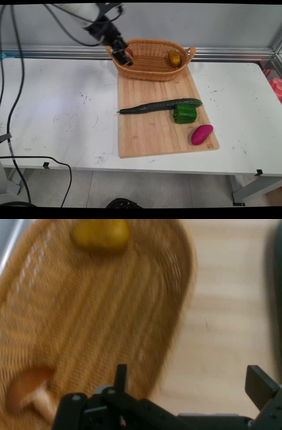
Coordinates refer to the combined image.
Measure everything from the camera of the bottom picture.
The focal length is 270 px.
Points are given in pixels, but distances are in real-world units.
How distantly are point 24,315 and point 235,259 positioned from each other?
0.34m

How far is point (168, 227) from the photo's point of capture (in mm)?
390

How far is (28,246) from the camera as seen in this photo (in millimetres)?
399

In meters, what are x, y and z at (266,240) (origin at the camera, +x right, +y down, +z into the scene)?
(0.191, -0.128, 0.411)

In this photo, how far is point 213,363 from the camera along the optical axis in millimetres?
371

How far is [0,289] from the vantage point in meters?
0.39

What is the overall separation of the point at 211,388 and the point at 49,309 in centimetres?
27.4

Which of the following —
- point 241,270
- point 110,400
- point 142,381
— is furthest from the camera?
point 241,270

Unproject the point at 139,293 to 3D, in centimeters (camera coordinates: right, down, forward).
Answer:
(-0.3, -4.8, 41.2)

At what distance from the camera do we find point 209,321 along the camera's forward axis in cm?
39.0

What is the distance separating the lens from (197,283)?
0.41 m

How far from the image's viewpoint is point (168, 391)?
36.9 centimetres

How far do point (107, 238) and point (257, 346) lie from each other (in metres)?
0.27

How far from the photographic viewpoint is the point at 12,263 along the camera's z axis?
0.39 metres

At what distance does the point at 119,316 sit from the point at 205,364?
0.474 ft

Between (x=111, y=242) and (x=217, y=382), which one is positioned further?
(x=111, y=242)

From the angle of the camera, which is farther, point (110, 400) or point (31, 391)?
point (31, 391)
